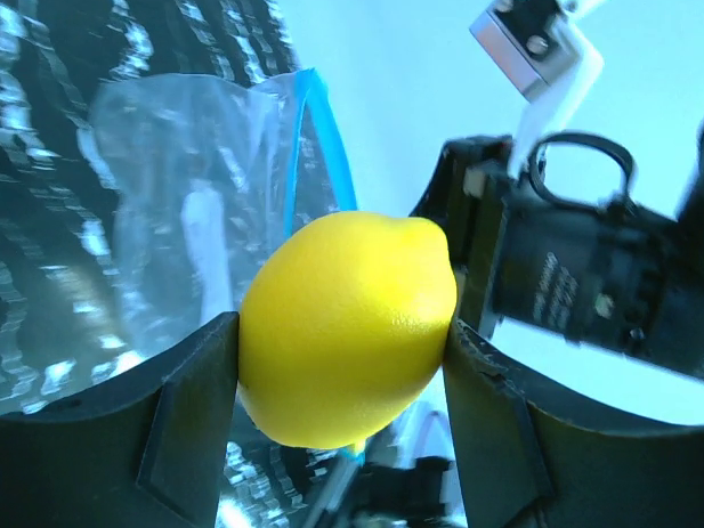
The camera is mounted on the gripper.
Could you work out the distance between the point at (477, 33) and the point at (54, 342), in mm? ~322 millimetres
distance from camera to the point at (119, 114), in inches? ~14.7 inches
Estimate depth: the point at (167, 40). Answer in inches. ~16.9 inches
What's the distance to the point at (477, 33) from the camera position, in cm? ~17.1 centimetres
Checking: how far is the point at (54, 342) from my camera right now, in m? ~0.305 metres
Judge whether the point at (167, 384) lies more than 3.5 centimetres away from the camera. yep
